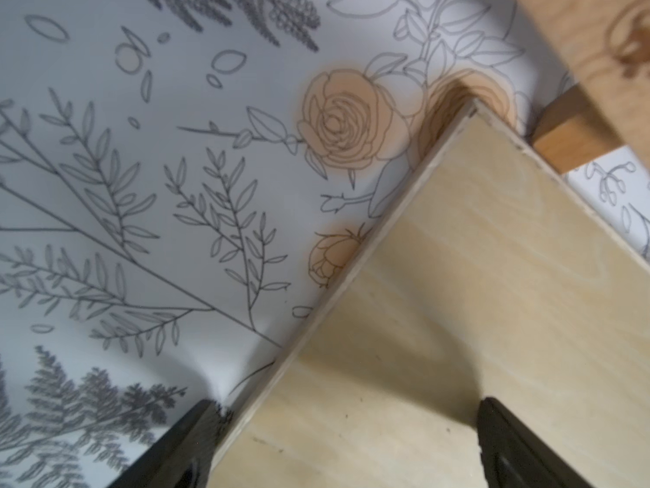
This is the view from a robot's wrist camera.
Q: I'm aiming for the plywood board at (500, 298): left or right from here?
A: Right
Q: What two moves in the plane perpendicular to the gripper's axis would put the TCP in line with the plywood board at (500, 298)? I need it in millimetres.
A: Right: 54 mm, up: 27 mm
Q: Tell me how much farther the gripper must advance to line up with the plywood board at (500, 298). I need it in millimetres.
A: 20 mm
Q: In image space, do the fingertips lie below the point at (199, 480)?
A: No
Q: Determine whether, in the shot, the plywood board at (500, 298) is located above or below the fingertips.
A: Above
